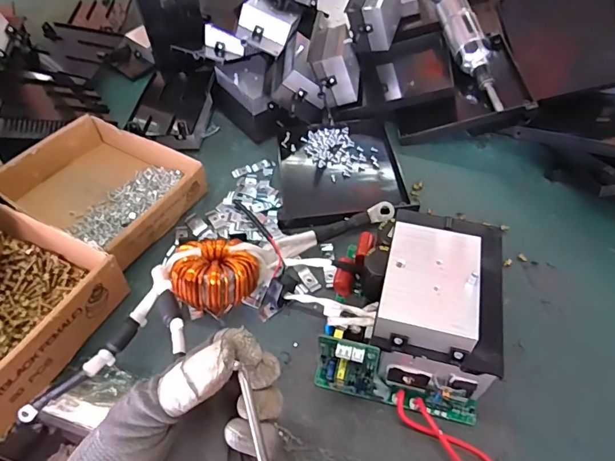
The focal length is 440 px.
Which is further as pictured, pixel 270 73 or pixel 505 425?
pixel 270 73

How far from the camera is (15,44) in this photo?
0.532 metres

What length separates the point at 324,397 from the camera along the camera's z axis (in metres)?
0.340

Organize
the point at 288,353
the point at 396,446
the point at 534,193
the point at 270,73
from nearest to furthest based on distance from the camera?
the point at 396,446 < the point at 288,353 < the point at 534,193 < the point at 270,73

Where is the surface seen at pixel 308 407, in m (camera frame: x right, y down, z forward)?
(0.000, 0.134, 0.335)

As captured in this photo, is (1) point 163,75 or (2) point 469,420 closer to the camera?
(2) point 469,420

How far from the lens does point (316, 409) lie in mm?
334

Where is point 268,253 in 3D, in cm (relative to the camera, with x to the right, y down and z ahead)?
(-3.4, 2.0, 39.1)

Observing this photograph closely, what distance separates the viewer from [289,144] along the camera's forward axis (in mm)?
522

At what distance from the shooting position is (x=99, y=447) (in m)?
0.208

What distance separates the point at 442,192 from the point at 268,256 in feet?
0.688

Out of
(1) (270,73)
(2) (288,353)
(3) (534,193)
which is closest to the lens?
(2) (288,353)

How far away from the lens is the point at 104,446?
8.17 inches

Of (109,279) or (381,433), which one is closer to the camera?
(381,433)

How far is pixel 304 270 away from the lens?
0.412m

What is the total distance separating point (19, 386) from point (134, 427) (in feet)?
0.543

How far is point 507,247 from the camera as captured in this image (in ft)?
1.399

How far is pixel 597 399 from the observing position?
1.092ft

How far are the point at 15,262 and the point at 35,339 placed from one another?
0.135 meters

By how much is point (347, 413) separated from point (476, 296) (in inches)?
5.20

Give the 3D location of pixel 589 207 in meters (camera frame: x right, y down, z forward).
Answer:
(0.293, -0.023, 0.460)

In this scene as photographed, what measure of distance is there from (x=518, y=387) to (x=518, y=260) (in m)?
0.125

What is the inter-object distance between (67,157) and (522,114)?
1.683 ft
